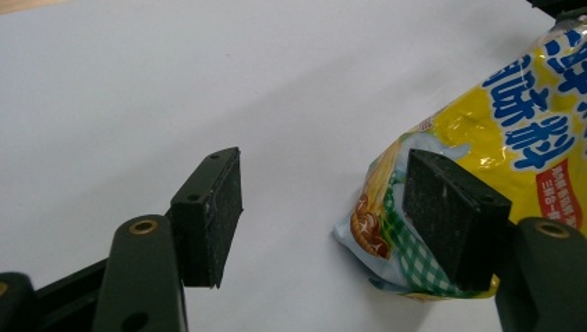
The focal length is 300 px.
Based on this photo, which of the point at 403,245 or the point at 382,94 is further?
the point at 382,94

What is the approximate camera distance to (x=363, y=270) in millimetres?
197

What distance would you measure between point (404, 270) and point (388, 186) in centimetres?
4.2

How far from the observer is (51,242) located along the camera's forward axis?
16.1cm

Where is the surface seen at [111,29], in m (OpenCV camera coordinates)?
(-0.150, -0.113, 0.246)

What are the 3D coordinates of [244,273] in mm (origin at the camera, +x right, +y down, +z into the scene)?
(-29, 63, 178)

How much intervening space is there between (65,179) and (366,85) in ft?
0.824

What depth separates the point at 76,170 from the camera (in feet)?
0.601

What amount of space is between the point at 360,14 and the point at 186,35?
202 mm

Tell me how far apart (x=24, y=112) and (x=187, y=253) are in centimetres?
19.9

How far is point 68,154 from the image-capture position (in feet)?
0.614

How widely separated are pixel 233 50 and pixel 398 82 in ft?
0.545

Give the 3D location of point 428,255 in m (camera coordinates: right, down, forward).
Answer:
(0.058, 0.038, 0.129)

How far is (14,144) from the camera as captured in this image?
0.182 metres

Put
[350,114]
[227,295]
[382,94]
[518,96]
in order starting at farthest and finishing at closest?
[382,94]
[350,114]
[227,295]
[518,96]

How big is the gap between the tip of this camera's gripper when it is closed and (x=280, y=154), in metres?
0.117

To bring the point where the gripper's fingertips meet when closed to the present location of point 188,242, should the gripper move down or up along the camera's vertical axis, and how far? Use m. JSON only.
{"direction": "down", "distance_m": 0.017}

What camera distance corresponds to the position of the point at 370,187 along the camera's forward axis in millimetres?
171

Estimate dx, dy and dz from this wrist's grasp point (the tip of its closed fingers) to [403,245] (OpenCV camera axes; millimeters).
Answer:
(44, 37, 36)

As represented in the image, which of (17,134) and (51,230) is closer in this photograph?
(51,230)

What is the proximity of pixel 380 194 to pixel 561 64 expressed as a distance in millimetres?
91

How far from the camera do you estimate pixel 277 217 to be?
20.1 cm

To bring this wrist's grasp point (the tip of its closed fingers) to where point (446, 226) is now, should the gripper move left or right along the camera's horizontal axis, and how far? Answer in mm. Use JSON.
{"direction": "right", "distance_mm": 32}

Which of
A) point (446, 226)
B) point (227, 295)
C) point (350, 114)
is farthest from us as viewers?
point (350, 114)

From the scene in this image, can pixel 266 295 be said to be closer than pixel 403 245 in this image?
No

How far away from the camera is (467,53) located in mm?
367

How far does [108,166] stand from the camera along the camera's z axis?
7.45 inches
